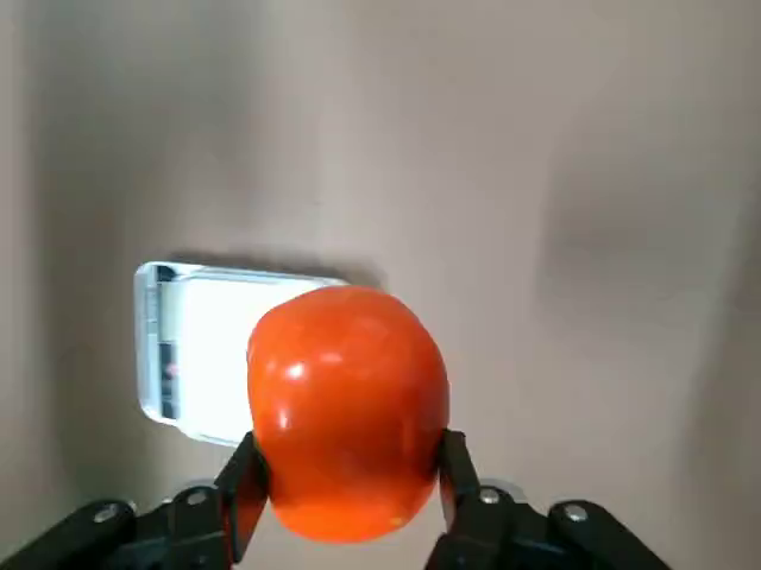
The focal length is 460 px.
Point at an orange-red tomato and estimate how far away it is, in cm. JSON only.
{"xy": [350, 388], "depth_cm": 13.2}
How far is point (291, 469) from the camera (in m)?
0.134
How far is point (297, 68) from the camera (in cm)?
34.2
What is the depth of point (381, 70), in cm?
32.4
